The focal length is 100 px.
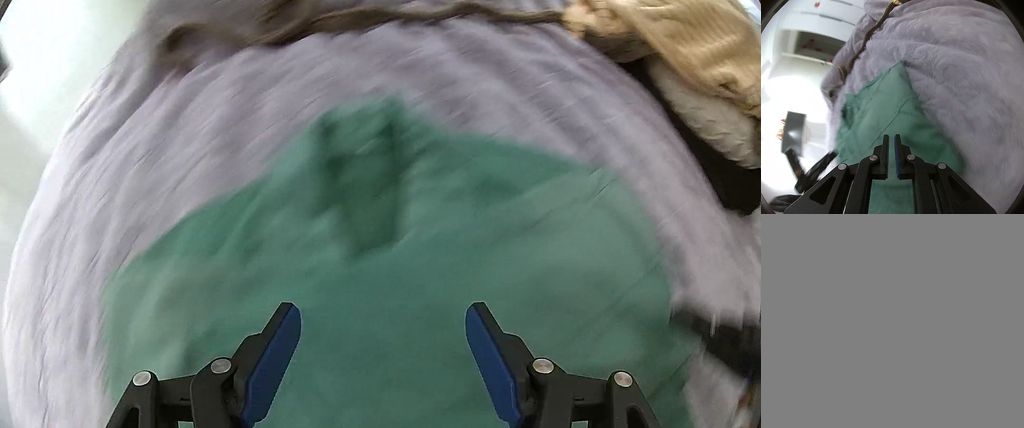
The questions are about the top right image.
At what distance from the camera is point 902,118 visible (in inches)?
5.99

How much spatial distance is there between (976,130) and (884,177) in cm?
10.4

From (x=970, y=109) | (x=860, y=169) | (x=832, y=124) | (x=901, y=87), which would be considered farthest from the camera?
(x=832, y=124)

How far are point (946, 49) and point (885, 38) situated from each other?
23.4 centimetres

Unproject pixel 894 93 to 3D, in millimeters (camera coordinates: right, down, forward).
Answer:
(7, -32, 173)

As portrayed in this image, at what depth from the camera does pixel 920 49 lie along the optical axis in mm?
157

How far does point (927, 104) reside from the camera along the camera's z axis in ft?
0.435

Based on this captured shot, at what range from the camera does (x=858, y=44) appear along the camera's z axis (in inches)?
17.53

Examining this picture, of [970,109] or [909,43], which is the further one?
[909,43]

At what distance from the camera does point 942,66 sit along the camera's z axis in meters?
0.122

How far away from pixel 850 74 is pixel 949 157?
555 millimetres

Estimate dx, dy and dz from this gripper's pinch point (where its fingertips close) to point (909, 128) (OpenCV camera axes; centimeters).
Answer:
(2.5, -1.3, 0.9)

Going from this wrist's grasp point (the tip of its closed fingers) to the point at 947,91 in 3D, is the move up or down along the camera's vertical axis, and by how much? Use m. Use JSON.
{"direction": "up", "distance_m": 0.063}

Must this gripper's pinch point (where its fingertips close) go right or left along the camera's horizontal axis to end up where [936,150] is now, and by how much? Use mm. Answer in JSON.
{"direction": "right", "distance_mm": 54}

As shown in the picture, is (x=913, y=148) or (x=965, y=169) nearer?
(x=965, y=169)

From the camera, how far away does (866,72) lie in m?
0.319

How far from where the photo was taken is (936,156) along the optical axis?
0.105m

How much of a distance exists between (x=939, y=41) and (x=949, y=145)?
0.161 meters

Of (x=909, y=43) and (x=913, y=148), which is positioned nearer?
(x=913, y=148)

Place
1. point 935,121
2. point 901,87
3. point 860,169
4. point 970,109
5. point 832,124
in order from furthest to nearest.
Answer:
point 832,124
point 901,87
point 935,121
point 970,109
point 860,169

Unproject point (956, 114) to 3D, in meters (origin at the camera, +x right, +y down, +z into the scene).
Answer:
(0.079, 0.002, 0.103)

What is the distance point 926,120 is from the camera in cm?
12.8

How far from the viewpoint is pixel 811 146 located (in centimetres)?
113.5

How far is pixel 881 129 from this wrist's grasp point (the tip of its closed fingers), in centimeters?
6.0

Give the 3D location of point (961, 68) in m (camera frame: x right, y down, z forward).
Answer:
(0.095, -0.059, 0.101)

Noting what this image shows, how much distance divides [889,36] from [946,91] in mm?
259

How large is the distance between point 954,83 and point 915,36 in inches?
5.58
